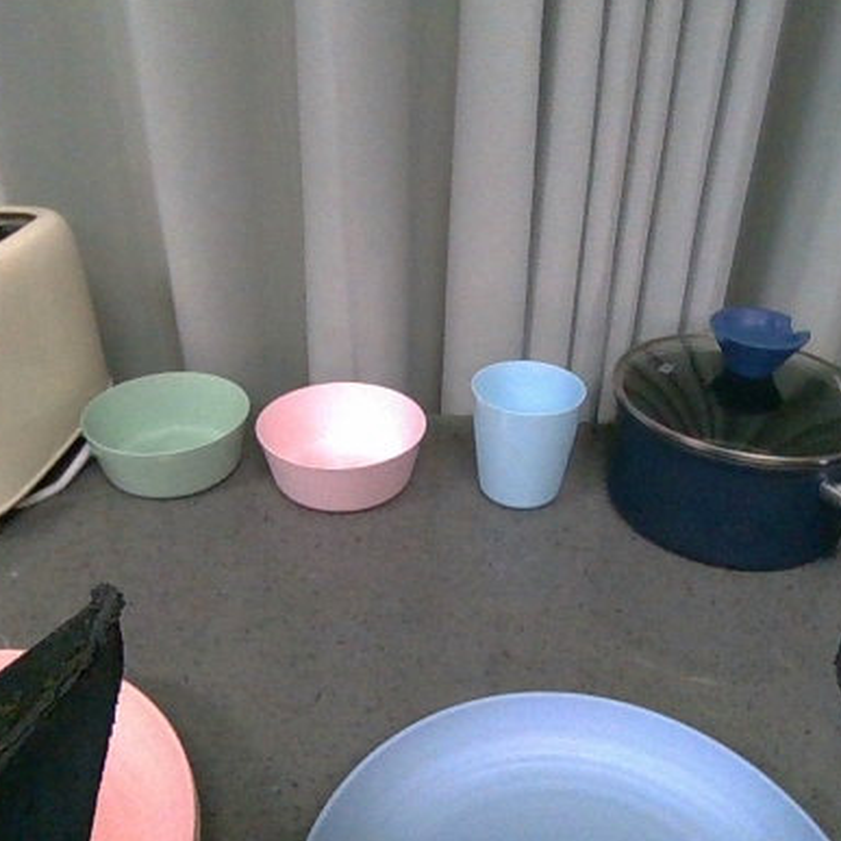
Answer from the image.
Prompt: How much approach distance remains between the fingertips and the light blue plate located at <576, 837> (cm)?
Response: The approach depth from the fingertips to the light blue plate located at <576, 837> is about 16.0 cm.

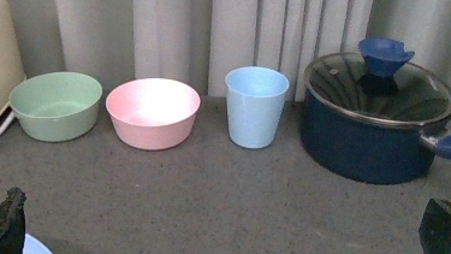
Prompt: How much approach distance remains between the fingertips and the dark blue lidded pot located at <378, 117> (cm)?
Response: The approach depth from the fingertips to the dark blue lidded pot located at <378, 117> is about 34.6 cm.

